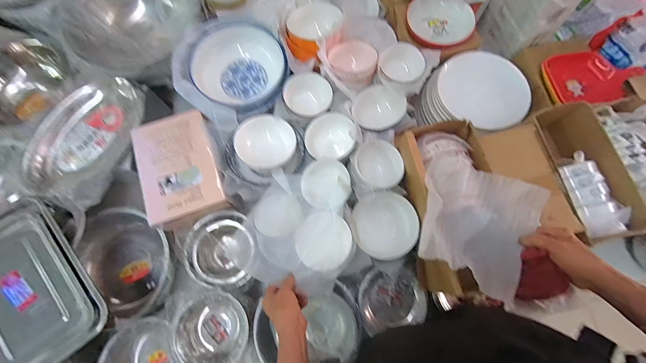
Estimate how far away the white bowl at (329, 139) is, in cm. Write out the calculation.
Endpoints: (304, 135), (360, 135)
True span ≈ 13.9 cm
Span in pixels = 360 - 304 = 56 px
Focal length ≈ 270 px
Depth = focal length × true span / span in pixels = 270 × 13.9 / 56 = 67.0 cm
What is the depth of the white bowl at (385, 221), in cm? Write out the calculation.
Endpoints: (385, 190), (385, 260)
True span ≈ 16.3 cm
Span in pixels = 260 - 190 = 70 px
Depth = focal length × true span / span in pixels = 270 × 16.3 / 70 = 62.9 cm
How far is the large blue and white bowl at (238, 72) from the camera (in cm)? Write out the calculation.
Endpoints: (189, 69), (289, 69)
True span ≈ 27.1 cm
Span in pixels = 289 - 189 = 100 px
Depth = focal length × true span / span in pixels = 270 × 27.1 / 100 = 73.2 cm
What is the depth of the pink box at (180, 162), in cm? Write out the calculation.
Endpoints: (167, 116), (191, 221)
True span ≈ 25.3 cm
Span in pixels = √((191 - 167)² + (221 - 116)²) = 108 px
Depth = focal length × true span / span in pixels = 270 × 25.3 / 108 = 63.2 cm
